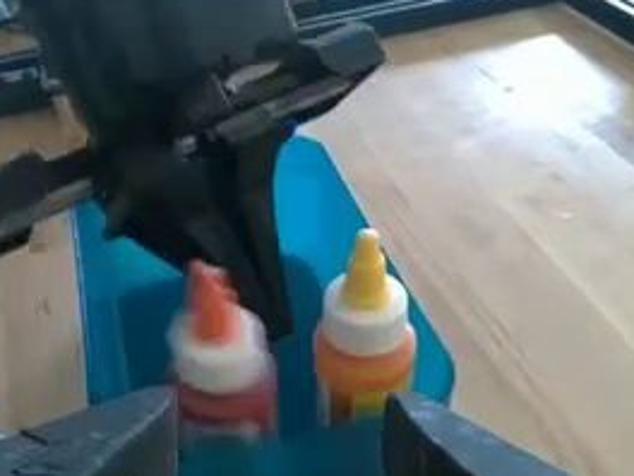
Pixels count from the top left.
Estimate the small bottle at (363, 337)'s real width, not how big it looks in the image. -> Somewhere near 2.9 centimetres.
Camera distance of the small bottle at (363, 337)? -> It's roughly 25.0 centimetres from the lens.
